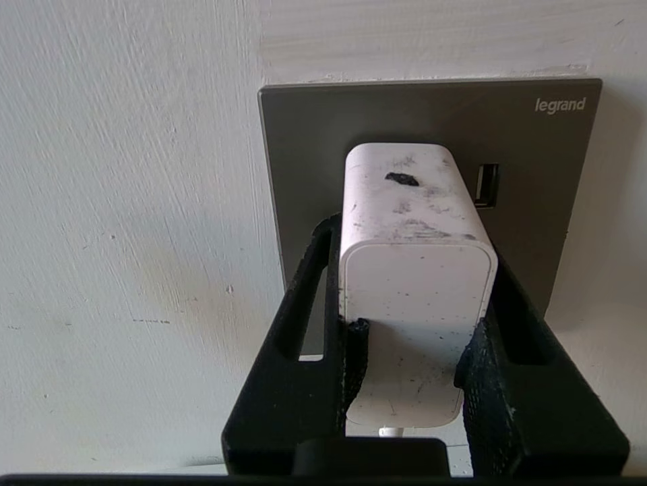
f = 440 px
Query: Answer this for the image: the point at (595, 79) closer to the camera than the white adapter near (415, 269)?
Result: no
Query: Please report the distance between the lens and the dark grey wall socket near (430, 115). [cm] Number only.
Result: 12.3
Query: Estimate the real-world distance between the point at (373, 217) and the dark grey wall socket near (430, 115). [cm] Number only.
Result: 4.7
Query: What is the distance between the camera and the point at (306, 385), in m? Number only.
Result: 0.076
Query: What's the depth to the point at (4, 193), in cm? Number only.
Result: 14.7
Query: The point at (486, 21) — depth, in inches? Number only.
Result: 4.6
